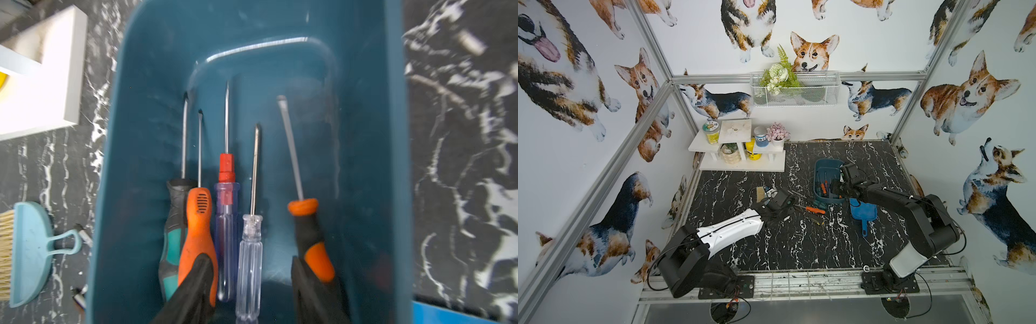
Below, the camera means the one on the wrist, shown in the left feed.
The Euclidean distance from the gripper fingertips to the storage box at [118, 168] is 11.0 cm.
